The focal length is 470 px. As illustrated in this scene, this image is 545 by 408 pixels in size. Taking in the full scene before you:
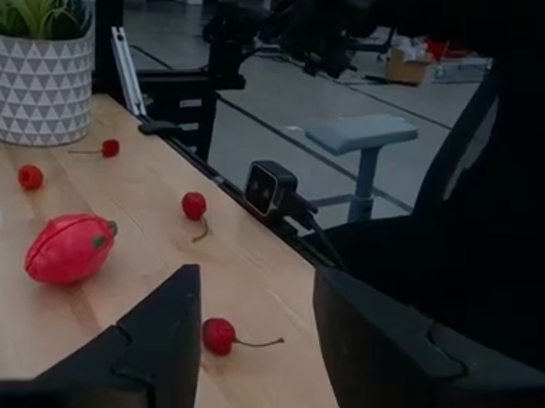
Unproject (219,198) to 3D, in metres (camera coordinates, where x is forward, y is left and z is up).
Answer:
(0.510, 0.060, 0.005)

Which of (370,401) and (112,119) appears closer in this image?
(370,401)

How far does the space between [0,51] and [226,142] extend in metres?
2.38

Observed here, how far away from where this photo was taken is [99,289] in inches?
13.45

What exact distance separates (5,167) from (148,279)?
0.25 metres

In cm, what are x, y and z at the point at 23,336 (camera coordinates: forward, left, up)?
(28.6, 16.3, -8.7)

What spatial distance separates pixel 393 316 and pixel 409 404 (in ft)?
0.05

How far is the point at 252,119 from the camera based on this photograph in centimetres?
331.5

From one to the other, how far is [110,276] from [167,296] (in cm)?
29.6

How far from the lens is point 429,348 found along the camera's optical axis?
0.07 meters

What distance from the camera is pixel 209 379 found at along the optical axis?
0.29 meters

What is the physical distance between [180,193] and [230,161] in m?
2.13

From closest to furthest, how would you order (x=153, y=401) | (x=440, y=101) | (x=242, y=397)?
(x=153, y=401)
(x=242, y=397)
(x=440, y=101)

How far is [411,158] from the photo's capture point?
3171 mm

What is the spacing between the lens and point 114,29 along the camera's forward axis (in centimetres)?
72.5

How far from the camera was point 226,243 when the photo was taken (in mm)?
433

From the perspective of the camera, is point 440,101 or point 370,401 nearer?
point 370,401

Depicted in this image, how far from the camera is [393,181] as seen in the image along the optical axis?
2.77 m

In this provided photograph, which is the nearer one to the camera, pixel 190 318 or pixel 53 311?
pixel 190 318

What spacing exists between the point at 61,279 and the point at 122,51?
1.710ft

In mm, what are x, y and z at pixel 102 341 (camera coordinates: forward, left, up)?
(67, 25, -21)

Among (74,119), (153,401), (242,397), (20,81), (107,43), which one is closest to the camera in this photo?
(153,401)

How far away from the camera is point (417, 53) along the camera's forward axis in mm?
5027
